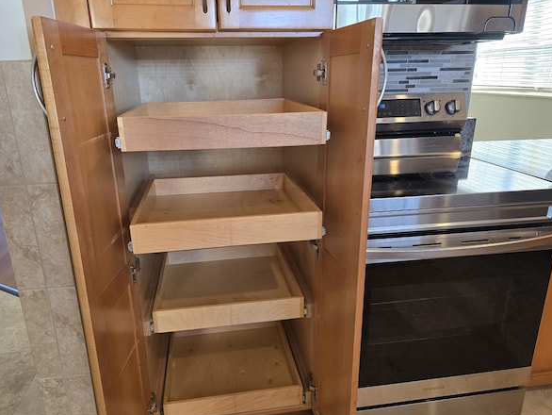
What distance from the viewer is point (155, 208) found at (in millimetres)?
1377

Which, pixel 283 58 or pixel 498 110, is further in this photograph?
pixel 498 110

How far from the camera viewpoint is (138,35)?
106 cm

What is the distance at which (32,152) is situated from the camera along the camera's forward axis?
95 cm

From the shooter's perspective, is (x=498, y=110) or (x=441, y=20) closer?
(x=441, y=20)

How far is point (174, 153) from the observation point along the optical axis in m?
1.67

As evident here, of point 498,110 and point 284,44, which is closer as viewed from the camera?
point 284,44

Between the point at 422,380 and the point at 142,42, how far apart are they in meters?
1.56

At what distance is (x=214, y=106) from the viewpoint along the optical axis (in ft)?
4.91

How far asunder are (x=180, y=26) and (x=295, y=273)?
3.32 ft

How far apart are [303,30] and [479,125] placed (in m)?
3.44

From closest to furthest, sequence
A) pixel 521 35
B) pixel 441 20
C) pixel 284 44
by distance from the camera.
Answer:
pixel 441 20, pixel 284 44, pixel 521 35

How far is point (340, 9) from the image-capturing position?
3.87 feet

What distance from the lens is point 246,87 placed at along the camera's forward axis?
5.37ft

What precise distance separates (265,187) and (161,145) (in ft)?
2.15

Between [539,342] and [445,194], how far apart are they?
88 cm

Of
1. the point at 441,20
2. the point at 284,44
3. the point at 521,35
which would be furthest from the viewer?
the point at 521,35

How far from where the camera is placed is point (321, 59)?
3.87 ft

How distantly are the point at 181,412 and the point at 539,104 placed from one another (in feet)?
11.3

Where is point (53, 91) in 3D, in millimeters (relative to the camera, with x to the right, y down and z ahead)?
(-432, -226, 753)

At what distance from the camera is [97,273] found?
0.96 m

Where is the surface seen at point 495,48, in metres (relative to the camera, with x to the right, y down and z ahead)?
(2.15, -1.55, 3.88)

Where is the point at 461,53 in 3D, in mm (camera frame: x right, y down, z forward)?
(760, -633, 1626)
